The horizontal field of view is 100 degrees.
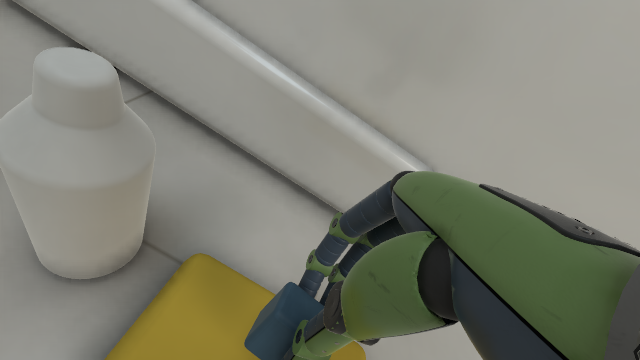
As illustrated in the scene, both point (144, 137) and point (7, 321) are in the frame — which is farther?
point (7, 321)

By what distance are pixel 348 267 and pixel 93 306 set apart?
0.662 ft

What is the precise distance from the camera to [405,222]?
0.10 meters

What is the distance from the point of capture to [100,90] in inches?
4.93

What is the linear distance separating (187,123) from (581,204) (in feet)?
1.64

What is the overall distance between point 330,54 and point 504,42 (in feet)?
0.54

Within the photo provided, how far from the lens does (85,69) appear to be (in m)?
0.12

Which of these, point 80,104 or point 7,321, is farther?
point 7,321

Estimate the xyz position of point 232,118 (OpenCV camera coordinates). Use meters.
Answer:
(-0.114, -0.080, 0.354)

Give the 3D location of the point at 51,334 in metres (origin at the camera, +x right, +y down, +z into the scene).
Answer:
(-0.190, 0.109, 0.192)

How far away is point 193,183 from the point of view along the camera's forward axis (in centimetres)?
32.2

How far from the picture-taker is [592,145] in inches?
10.81

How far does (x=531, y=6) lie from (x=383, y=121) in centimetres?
15.8

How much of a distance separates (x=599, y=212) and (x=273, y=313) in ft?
1.27

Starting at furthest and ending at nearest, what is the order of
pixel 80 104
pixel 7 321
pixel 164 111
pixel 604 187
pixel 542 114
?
pixel 164 111 → pixel 604 187 → pixel 542 114 → pixel 7 321 → pixel 80 104

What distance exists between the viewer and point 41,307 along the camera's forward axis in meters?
0.20

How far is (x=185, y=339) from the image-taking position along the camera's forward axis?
199 mm

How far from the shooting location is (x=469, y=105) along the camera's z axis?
0.28 metres

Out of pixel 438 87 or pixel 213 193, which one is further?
pixel 213 193

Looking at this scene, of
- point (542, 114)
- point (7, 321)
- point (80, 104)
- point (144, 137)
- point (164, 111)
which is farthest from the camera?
point (164, 111)

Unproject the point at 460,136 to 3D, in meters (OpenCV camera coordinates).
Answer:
(0.159, -0.049, 0.306)

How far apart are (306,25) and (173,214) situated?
0.24m

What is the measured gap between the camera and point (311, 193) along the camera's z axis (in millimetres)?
411
